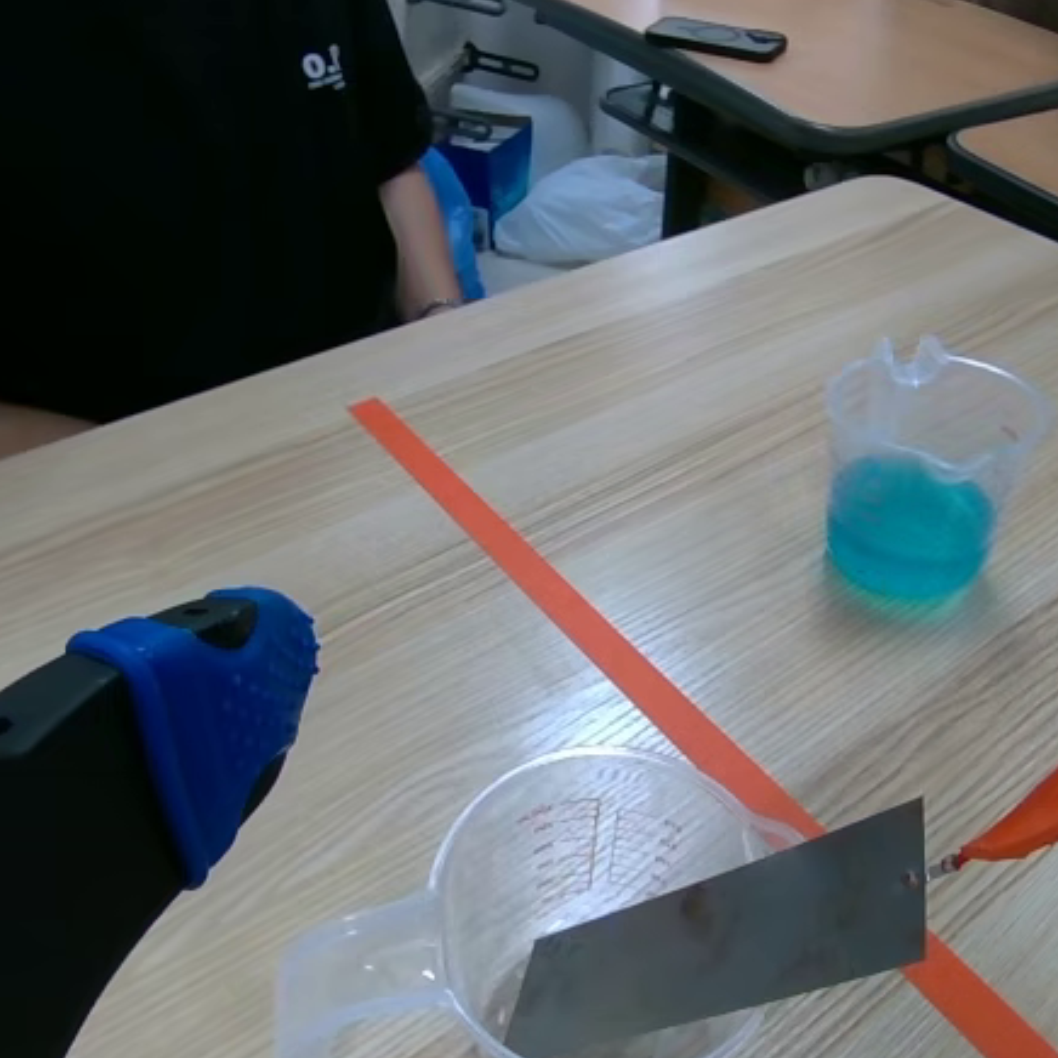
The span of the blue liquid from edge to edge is 7.1 cm.
